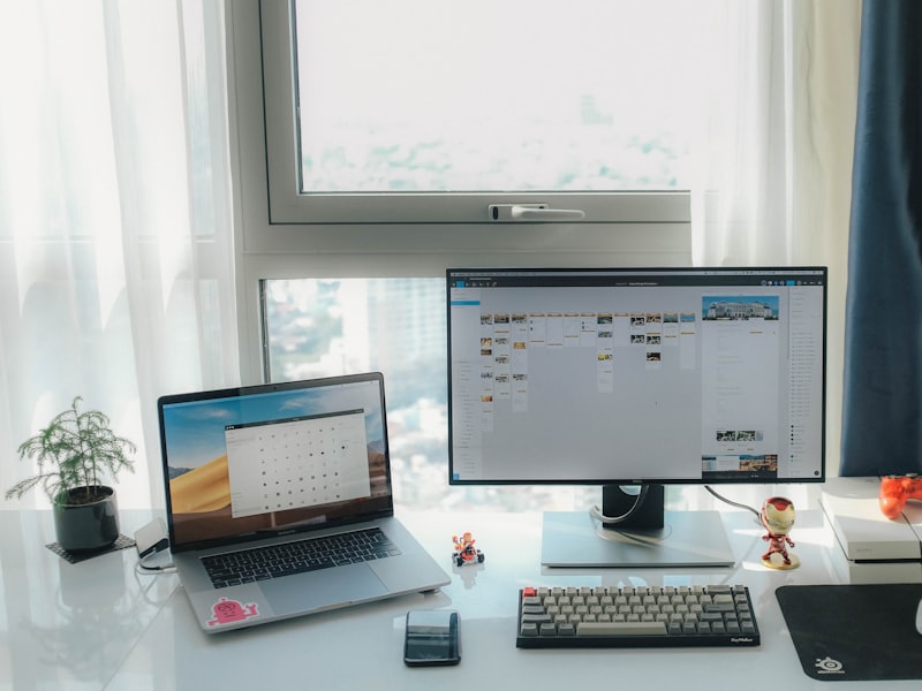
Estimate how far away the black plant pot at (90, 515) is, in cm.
145.1
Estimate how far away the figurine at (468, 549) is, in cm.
144.8
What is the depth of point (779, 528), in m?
1.419
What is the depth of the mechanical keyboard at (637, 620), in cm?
123.2
